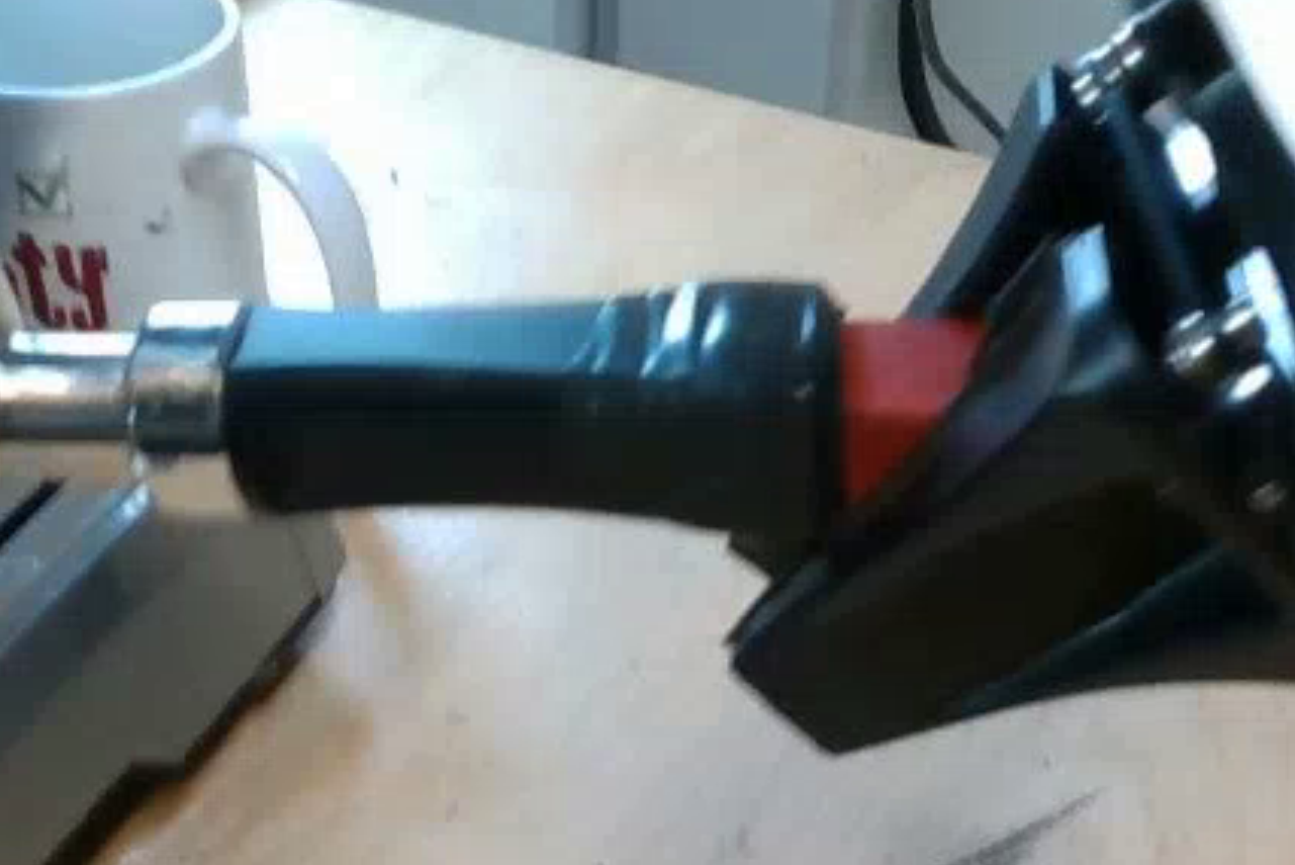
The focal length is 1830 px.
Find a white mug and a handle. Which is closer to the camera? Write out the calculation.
White mug: at (131, 162), depth: about 41.8 cm
Handle: at (683, 405), depth: about 20.6 cm
Compare the depths: 20.6 < 41.8
Answer: handle
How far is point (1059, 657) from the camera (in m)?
0.211
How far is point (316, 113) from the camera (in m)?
0.610
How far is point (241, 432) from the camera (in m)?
0.219
